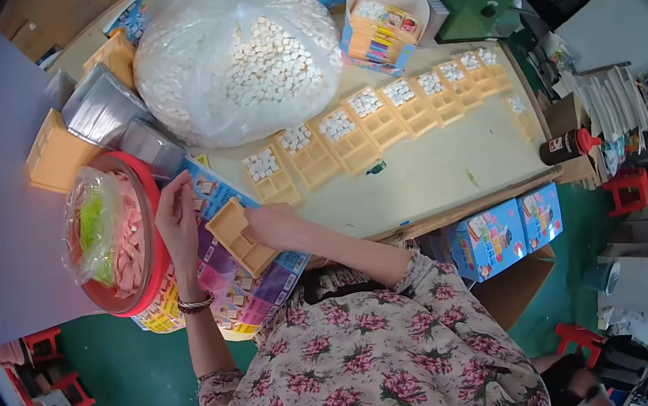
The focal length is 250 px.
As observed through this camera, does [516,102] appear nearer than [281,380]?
No

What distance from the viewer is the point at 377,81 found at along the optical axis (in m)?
0.52

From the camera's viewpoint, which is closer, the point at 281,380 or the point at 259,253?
the point at 281,380

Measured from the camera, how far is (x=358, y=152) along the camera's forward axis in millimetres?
494

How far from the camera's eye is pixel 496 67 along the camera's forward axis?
512 millimetres

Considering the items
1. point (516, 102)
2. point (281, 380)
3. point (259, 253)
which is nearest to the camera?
point (281, 380)

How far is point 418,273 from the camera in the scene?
33.9 centimetres

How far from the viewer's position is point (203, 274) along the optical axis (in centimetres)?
46.0

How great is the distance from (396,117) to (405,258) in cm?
30.0

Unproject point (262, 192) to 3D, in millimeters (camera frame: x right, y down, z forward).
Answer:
(-120, -20, 487)

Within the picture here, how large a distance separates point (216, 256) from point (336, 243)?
26.3 cm

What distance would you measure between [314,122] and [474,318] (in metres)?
0.44

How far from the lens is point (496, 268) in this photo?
17.95 inches

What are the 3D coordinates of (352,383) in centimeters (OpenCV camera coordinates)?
(2.4, 16.7, 19.1)

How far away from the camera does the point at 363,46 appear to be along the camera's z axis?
0.46 metres

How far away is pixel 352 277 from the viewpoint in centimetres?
46.0

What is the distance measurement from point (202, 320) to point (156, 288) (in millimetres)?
126

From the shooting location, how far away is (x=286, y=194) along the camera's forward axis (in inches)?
19.15

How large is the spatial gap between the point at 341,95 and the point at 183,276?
0.46 m

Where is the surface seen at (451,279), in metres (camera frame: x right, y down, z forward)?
(0.176, 0.108, 0.310)

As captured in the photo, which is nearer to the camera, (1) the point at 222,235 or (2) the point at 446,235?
(1) the point at 222,235

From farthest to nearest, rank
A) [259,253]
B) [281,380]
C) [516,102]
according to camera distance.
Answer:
[516,102] → [259,253] → [281,380]

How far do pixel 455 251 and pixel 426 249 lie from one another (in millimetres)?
206
